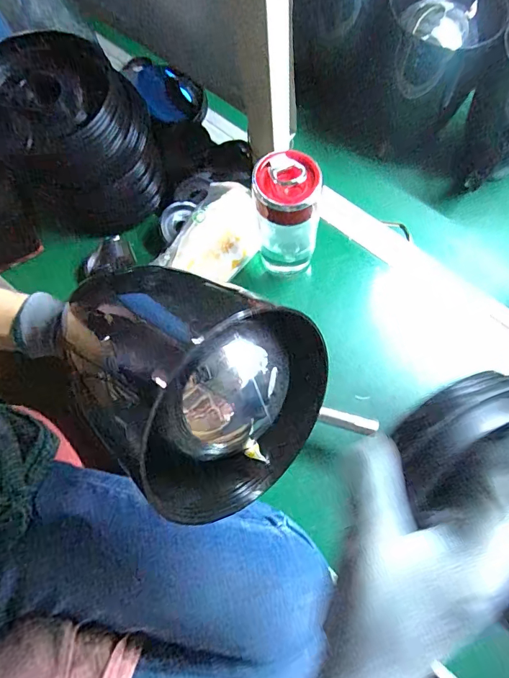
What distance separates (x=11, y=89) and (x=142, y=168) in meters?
0.140

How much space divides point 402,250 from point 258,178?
0.249 m

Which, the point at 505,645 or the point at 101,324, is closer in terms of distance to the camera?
the point at 101,324

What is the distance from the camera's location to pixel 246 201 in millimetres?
519

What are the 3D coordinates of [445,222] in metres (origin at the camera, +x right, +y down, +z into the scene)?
(0.287, -0.176, 0.597)

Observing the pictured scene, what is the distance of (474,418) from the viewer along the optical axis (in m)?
0.199

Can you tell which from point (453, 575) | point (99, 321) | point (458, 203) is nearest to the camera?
point (453, 575)

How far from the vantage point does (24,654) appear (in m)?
0.406

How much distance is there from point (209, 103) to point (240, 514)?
52.9 centimetres

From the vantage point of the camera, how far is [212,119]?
1.962ft

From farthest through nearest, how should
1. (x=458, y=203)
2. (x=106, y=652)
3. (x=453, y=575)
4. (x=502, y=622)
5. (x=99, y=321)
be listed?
(x=458, y=203), (x=502, y=622), (x=106, y=652), (x=99, y=321), (x=453, y=575)

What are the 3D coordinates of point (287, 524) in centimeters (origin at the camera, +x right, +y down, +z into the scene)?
(3.4, 17.1, 41.5)

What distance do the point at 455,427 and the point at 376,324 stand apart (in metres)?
0.349

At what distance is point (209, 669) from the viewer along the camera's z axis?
1.257 ft

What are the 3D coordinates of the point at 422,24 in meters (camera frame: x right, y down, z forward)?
(0.200, -0.376, 0.456)

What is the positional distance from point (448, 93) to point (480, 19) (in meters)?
0.083

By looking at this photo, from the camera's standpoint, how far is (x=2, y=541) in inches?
16.10

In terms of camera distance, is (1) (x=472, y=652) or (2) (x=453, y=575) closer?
(2) (x=453, y=575)

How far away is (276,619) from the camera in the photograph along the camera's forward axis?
36.9 cm

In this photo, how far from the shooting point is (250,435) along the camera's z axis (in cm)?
27.6

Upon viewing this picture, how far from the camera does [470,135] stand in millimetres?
523

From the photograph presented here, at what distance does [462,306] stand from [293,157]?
29.1cm
